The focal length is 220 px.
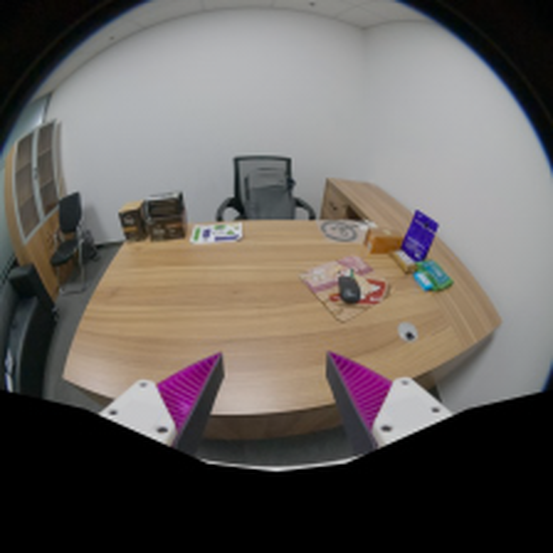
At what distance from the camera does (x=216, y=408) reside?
0.341 meters

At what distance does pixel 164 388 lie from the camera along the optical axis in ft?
0.317

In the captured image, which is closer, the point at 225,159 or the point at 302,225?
the point at 302,225

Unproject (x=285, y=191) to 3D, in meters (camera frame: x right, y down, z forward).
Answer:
(0.056, -0.566, 1.379)

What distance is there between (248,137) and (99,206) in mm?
1689

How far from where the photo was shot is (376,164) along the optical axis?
1531 mm

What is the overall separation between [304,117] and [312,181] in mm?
628

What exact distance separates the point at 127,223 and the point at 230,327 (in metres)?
0.599

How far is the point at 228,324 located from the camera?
49.4cm

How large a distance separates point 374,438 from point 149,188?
7.240 ft

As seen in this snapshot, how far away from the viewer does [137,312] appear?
0.486 meters

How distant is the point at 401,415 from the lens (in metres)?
0.067

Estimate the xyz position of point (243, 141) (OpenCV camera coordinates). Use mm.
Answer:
(-285, -1129, 1561)

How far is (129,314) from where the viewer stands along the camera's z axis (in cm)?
47.4

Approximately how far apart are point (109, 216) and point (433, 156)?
9.371 ft

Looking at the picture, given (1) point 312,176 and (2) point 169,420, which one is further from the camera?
(1) point 312,176

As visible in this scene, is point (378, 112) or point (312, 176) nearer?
point (378, 112)

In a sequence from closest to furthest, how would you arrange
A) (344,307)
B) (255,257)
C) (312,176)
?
(344,307) → (255,257) → (312,176)

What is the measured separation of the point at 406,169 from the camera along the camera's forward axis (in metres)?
1.194

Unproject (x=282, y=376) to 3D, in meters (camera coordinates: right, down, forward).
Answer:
(0.012, 0.206, 0.408)

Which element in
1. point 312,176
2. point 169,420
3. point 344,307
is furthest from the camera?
point 312,176

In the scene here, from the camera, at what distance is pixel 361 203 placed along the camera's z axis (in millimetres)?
1175

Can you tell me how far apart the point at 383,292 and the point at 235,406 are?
0.523 meters
